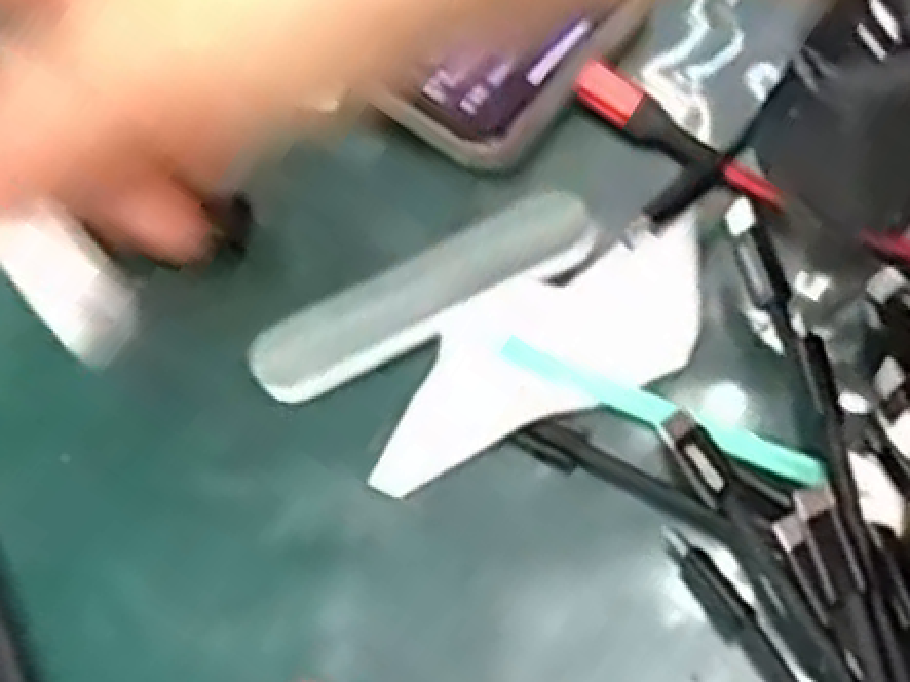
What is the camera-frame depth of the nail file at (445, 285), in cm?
33.1
